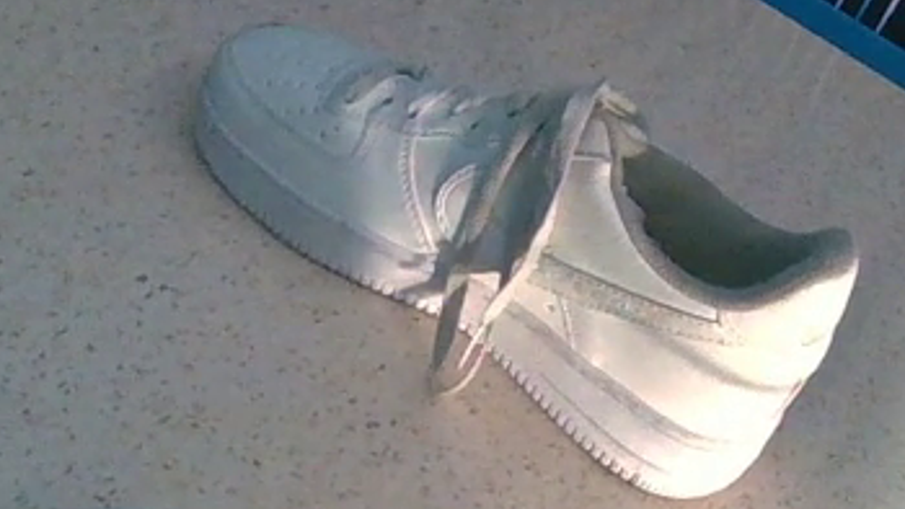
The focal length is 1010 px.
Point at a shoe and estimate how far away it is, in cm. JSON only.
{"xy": [660, 319], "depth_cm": 34.2}
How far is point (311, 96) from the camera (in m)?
0.390
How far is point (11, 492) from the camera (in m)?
0.310
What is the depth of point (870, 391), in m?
0.477
